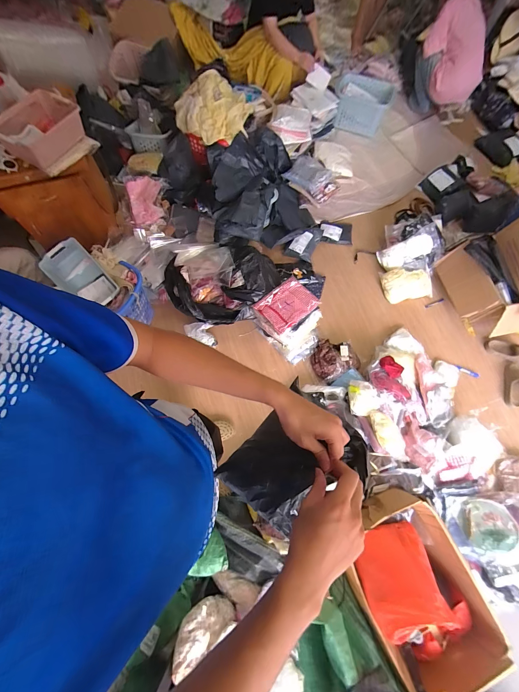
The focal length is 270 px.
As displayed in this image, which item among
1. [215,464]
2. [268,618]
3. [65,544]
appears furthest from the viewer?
[215,464]

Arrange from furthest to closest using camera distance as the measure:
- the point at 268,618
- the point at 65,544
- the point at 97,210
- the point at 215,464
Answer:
the point at 97,210
the point at 215,464
the point at 268,618
the point at 65,544

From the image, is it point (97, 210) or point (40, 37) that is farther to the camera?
point (40, 37)

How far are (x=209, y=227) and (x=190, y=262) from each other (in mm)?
280

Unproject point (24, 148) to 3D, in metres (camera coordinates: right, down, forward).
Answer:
(-0.879, -0.727, 1.038)

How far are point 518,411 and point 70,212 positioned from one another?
2.583m

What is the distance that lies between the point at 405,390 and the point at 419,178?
1.647 meters

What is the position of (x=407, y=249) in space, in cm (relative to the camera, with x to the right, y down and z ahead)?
(91.2, -58.1, 175.0)

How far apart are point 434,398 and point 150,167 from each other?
2139 mm

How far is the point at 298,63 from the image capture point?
189.4cm

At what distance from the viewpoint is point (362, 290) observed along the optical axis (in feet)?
6.031

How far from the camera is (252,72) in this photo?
2171mm

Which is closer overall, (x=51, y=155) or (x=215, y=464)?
(x=215, y=464)

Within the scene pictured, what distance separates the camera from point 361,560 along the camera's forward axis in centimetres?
104.8

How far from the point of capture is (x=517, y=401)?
5.056 feet

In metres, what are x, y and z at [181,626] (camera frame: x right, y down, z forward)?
(-0.273, 0.983, 0.866)

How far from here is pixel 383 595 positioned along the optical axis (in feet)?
3.014

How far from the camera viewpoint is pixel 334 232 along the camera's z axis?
1.903 m

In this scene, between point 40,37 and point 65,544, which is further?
point 40,37

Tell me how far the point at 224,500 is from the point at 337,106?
8.864 ft

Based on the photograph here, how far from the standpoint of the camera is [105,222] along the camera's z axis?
4.843ft

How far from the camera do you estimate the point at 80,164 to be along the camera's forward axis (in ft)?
4.052

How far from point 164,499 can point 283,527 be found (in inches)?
7.26
